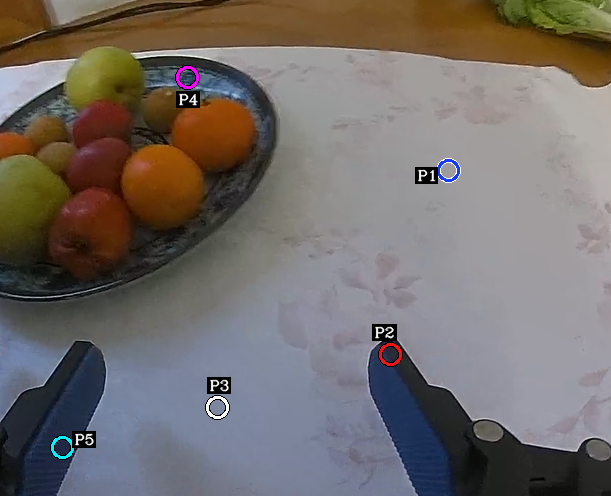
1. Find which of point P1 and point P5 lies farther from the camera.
Point P1, I'd say.
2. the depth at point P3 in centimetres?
It's 12.8 cm away.
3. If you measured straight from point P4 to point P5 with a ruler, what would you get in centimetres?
Approximately 21.3 cm.
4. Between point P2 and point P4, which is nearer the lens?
That's point P2.
